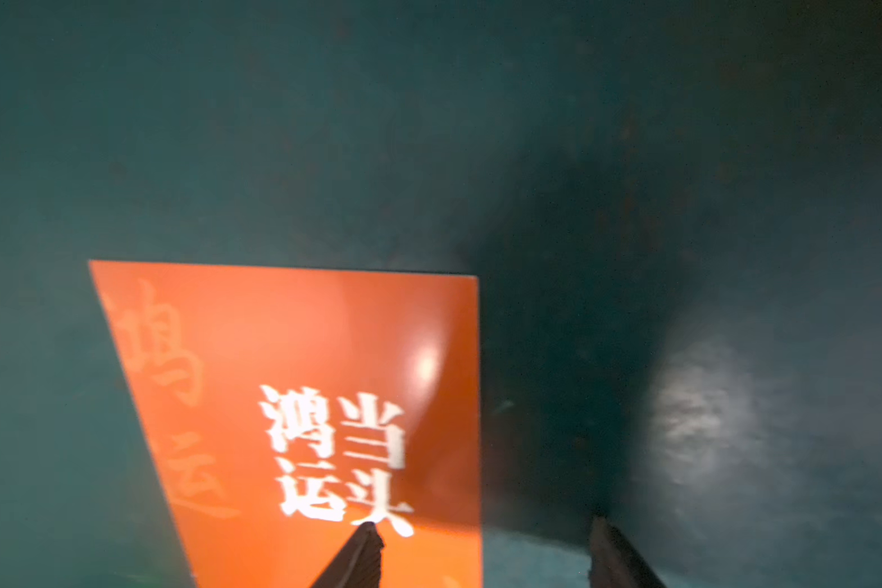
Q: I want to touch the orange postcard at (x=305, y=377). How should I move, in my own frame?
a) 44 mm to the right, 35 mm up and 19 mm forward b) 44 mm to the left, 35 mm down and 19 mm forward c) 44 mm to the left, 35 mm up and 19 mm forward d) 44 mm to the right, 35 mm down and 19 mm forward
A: c) 44 mm to the left, 35 mm up and 19 mm forward
